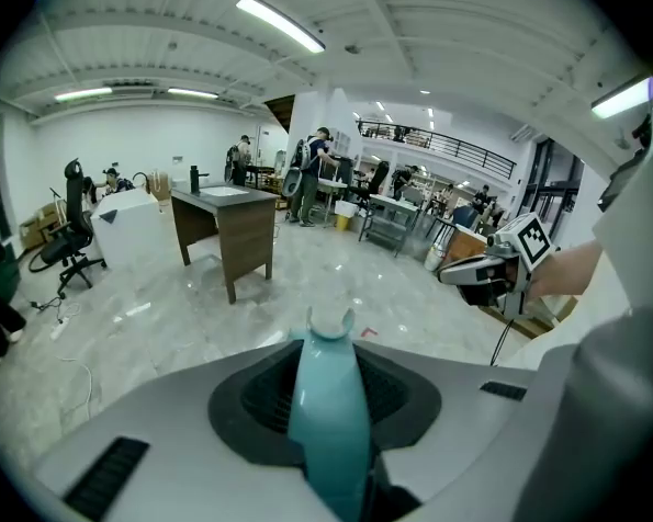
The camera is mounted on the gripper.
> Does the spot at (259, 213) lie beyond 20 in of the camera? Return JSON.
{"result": true}
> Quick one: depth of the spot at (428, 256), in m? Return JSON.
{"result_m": 2.346}
